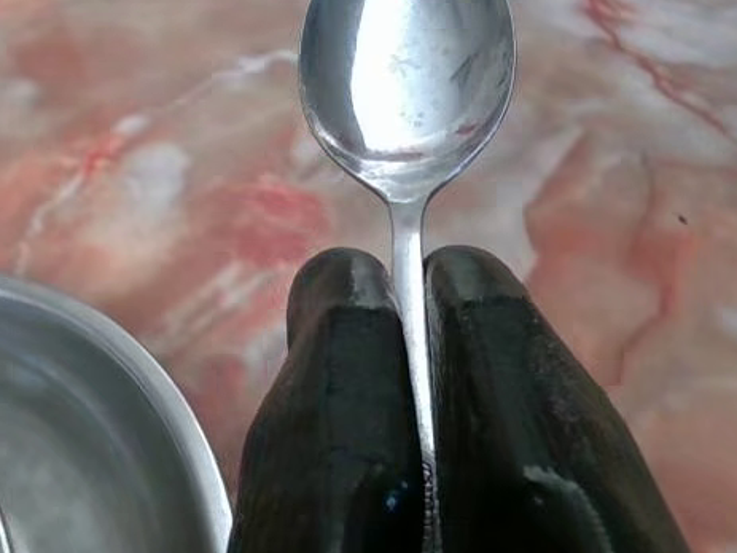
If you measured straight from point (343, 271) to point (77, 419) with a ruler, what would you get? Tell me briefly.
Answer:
Straight-line distance, point (343, 271) to point (77, 419): 106 millimetres.
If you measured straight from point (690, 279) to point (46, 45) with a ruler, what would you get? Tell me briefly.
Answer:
Straight-line distance, point (690, 279) to point (46, 45): 267 millimetres.
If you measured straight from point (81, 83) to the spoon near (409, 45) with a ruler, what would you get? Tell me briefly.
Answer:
Straight-line distance, point (81, 83) to the spoon near (409, 45): 186 millimetres.
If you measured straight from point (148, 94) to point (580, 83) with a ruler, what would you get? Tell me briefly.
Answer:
Straight-line distance, point (148, 94) to point (580, 83): 170 millimetres.
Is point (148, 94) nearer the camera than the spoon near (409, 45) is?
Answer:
no
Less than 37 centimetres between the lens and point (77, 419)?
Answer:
yes
